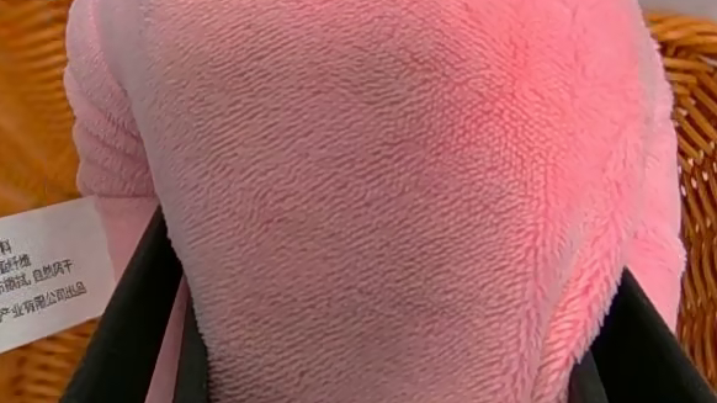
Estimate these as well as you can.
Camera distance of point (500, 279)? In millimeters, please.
Approximately 84 millimeters.
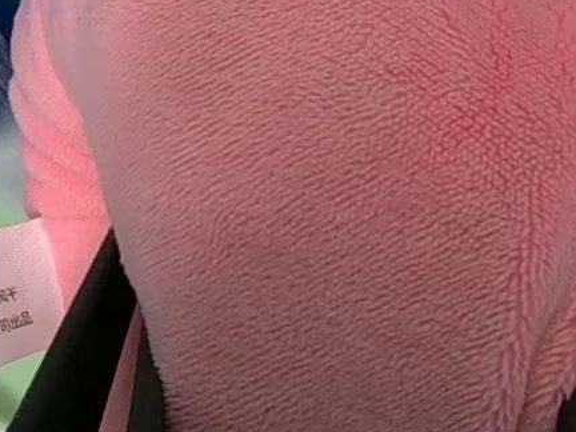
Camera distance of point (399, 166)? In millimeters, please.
Approximately 84 millimeters.
